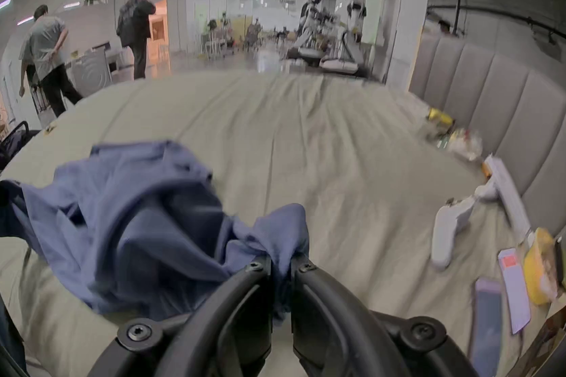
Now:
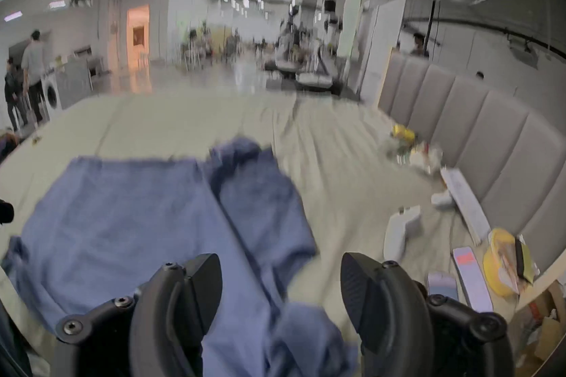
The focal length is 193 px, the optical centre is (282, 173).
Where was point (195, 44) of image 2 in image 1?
[215, 35]
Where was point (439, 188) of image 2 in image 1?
[482, 179]
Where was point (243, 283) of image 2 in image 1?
hidden
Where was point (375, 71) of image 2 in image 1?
[401, 58]
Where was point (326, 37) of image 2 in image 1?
[350, 22]
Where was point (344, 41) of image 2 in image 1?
[368, 28]
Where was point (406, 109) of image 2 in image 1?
[441, 92]
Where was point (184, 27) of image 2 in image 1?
[203, 19]
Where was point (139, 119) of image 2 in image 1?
[153, 102]
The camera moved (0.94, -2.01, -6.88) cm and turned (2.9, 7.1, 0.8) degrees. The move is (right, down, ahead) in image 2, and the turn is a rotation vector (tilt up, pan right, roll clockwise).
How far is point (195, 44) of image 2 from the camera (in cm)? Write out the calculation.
In image 1: (215, 35)
Lens distortion: too large to triangulate
Depth by eye ≈ 459.1 cm
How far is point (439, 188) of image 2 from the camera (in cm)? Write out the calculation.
In image 1: (482, 179)
Lens distortion: too large to triangulate
Depth by eye ≈ 46.0 cm
